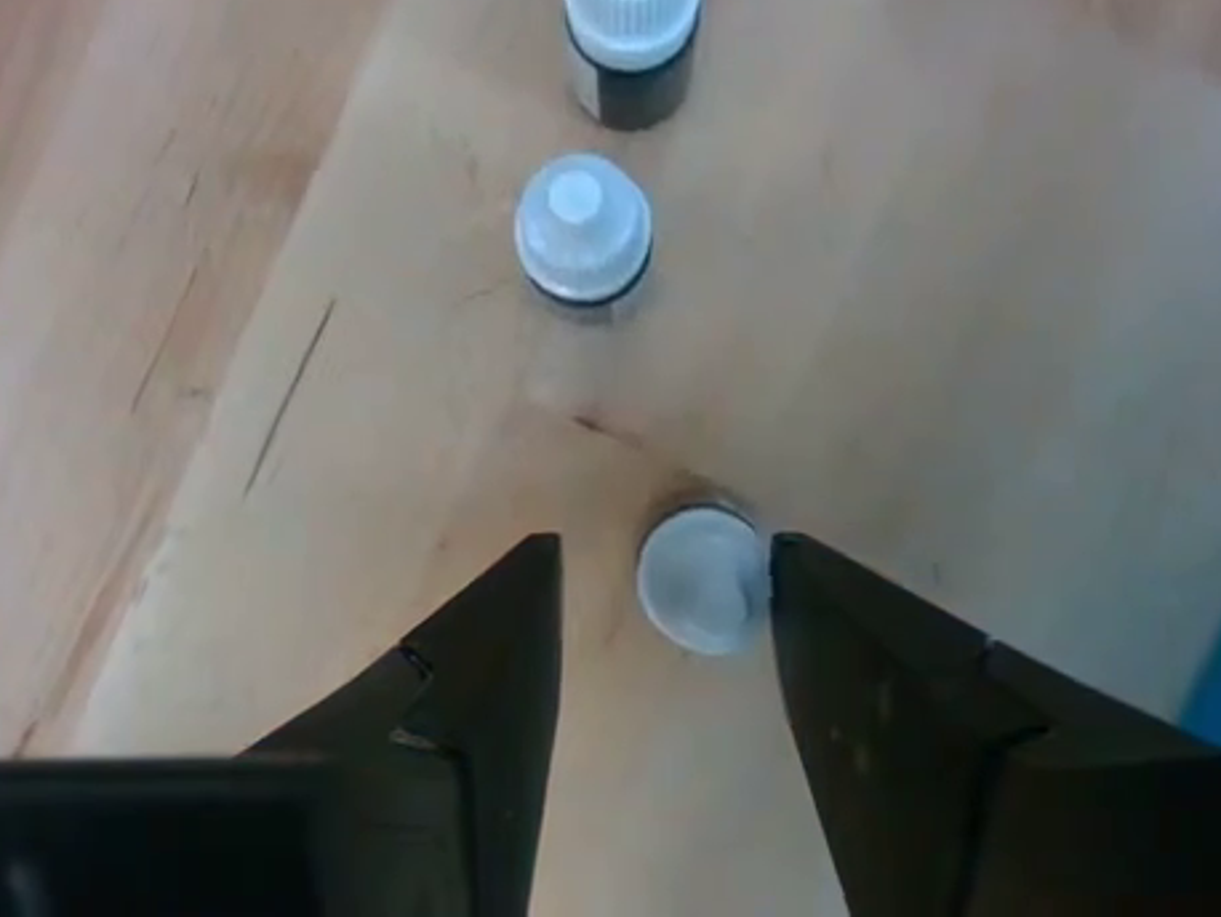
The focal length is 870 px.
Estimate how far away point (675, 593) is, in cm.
10.9
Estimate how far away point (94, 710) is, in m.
0.15
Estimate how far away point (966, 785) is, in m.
0.06
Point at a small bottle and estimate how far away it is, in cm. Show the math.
Location: (619, 62)
Endpoints: (569, 43), (694, 43)
Size in pixels = 694 - 569 = 125 px
Actual size ≈ 1.7 cm
Depth = focal length * actual size / size in pixels = 870 * 1.7 / 125 = 11.8 cm
